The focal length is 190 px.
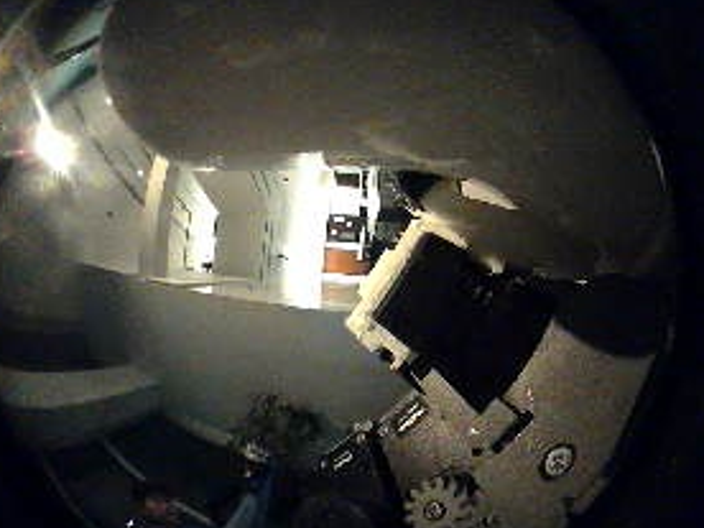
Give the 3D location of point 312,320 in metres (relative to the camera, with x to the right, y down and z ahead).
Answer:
(-0.357, 0.520, 1.703)

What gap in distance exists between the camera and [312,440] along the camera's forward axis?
1545 millimetres

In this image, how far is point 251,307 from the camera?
66.16 inches

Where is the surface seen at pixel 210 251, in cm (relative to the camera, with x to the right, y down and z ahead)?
(-338.3, -33.1, 387.2)

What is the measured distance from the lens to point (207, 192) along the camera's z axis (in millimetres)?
3087

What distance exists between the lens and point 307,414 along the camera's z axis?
1.597 meters

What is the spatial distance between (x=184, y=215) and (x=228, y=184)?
138.5 cm

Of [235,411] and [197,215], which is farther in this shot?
[197,215]

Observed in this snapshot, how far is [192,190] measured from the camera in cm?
334.0

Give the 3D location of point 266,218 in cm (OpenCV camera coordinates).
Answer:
(-170.7, -94.6, 359.1)

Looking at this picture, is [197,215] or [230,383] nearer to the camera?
[230,383]

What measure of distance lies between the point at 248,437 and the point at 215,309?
4.558 feet

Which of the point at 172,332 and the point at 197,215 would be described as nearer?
the point at 172,332

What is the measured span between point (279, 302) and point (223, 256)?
252.5cm

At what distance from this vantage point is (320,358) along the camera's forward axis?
65.59 inches

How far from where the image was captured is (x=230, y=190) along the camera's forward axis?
3148mm

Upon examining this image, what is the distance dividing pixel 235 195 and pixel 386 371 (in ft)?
12.523

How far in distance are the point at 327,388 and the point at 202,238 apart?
176.24 inches

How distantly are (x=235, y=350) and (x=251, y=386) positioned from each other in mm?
418

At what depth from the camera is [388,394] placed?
166.4 centimetres

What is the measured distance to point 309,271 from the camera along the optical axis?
16.368 feet
